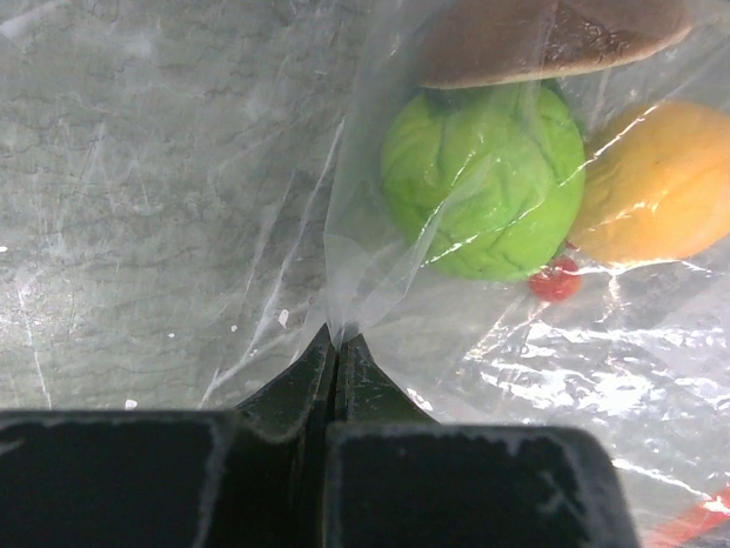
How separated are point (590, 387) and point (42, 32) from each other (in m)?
0.280

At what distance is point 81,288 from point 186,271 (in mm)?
34

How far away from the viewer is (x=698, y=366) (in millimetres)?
263

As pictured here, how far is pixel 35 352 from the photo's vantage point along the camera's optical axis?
154mm

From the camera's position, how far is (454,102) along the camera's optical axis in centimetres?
15.4

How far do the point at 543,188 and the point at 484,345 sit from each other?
10.2 centimetres

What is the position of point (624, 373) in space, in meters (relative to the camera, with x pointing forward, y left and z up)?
(0.252, -0.143, -0.055)

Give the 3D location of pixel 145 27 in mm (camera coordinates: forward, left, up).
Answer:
(134, 65, 72)

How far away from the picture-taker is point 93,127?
0.138m

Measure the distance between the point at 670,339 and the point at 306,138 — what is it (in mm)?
223

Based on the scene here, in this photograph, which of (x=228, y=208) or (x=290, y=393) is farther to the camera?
(x=228, y=208)

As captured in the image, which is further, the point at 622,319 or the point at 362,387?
the point at 622,319

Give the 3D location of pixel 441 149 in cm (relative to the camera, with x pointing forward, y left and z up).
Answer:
(15.0, -2.5, 4.0)

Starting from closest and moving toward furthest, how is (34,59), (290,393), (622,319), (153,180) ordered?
1. (290,393)
2. (34,59)
3. (153,180)
4. (622,319)

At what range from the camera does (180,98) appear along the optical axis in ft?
0.474

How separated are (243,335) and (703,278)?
232mm

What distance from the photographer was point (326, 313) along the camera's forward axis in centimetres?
19.5

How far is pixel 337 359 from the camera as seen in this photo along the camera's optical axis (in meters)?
0.111

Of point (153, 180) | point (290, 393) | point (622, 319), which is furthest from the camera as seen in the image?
point (622, 319)

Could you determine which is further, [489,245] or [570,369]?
[570,369]

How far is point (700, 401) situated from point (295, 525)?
0.297 m

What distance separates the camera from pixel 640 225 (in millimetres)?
170

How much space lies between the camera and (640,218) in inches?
6.65
